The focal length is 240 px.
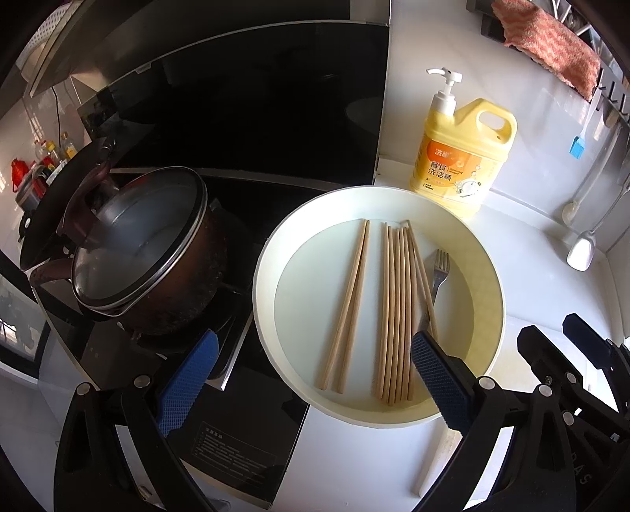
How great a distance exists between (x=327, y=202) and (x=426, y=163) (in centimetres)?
16.7

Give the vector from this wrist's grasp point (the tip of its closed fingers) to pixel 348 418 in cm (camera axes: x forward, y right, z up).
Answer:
(3.8, 2.8, -9.2)

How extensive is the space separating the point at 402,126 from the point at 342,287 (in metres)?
0.303

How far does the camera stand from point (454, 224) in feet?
0.933

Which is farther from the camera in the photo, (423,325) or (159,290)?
(423,325)

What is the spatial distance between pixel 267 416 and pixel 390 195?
0.323m

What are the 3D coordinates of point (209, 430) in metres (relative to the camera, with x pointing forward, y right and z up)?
(0.226, -0.131, -0.206)

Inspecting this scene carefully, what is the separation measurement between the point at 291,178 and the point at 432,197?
0.254 meters

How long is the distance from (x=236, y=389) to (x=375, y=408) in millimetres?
165

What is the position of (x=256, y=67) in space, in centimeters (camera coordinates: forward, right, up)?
(25.8, -8.6, 28.6)

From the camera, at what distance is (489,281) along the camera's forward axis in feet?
0.799

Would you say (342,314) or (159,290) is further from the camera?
(342,314)

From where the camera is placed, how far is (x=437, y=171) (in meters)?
0.314

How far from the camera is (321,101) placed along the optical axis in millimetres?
288

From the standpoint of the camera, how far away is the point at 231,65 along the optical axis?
0.848ft

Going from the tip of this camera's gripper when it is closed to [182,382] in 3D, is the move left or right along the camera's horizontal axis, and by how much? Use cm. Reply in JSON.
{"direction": "left", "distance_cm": 4.8}

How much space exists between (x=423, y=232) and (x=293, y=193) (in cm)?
23.2

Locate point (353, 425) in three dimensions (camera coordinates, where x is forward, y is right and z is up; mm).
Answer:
(226, 44, -183)

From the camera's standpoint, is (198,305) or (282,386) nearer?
(198,305)

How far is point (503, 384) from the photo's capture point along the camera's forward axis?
218 millimetres

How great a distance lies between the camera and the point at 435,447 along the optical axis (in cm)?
19.7

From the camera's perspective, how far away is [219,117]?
35.1cm

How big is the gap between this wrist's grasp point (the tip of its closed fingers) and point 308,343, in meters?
0.140

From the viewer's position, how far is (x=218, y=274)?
248 millimetres

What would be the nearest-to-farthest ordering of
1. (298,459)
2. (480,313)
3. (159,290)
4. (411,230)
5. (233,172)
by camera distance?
(159,290) < (298,459) < (480,313) < (411,230) < (233,172)

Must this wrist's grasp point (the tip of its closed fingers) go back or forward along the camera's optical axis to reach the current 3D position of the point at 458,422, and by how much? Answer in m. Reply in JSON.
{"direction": "back", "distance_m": 0.074}

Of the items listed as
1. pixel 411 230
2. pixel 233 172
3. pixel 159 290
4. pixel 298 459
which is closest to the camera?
pixel 159 290
